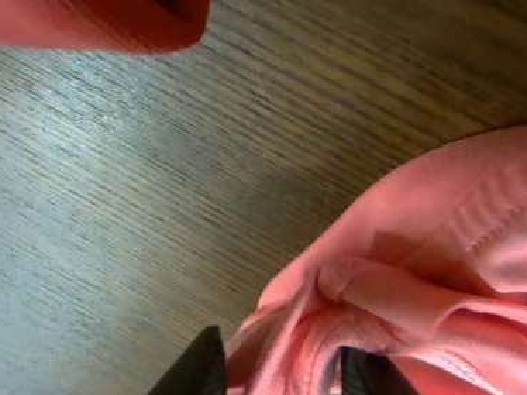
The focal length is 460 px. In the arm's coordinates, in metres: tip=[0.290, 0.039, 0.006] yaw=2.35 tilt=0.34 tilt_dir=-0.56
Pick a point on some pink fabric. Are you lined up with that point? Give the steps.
Pink fabric: at (526, 265)
Spot straight below the gripper: (283, 349)
Offset right in the image ≈ 0.039 m
Offset up in the image ≈ 0.031 m
Image right, in the arm's axes = (cos(yaw), sin(yaw)) = (cos(2.35), sin(2.35)) = (-0.703, 0.711)
Image up, in the arm's axes = (-sin(yaw), cos(yaw)) = (-0.711, -0.703)
Move = offset right × image right + offset up × image up = 0.039 × (-0.703, 0.711) + 0.031 × (-0.711, -0.703) = (-0.049, 0.006) m
New position = tip + move = (0.290, 0.039) + (-0.049, 0.006) = (0.241, 0.045) m
Distance to move = √((-0.049)² + 0.006²) = 0.049 m
Lined up (within 0.02 m)? 0.049 ≥ 0.02, so no
